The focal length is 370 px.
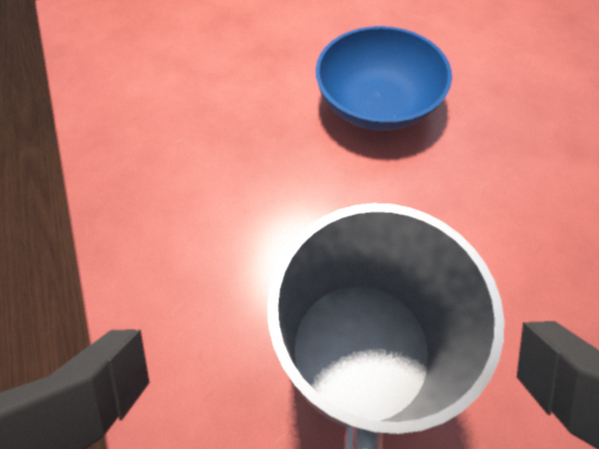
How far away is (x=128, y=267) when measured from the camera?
0.237m

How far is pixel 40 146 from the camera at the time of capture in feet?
4.569

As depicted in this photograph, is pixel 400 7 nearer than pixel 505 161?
No

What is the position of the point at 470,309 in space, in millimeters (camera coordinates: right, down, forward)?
(66, 33, 140)

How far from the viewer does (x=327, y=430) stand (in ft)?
0.610

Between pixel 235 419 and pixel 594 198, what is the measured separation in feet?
0.864

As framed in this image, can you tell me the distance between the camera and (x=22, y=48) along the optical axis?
165.6cm

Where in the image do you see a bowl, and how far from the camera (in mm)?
(383, 76), 300 mm

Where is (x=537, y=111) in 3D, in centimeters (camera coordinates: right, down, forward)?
(17.9, -8.5, 28.0)

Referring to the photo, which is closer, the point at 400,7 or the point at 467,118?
the point at 467,118

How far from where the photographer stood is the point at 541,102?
28.4 cm

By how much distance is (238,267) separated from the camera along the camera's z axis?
233mm

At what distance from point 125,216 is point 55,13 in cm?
24.3

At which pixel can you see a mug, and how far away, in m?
[384, 329], 0.205 m

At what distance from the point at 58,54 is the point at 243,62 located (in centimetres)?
16.0

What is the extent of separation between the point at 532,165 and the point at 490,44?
126mm

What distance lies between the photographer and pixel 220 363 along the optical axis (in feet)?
0.674

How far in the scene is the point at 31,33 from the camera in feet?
5.583
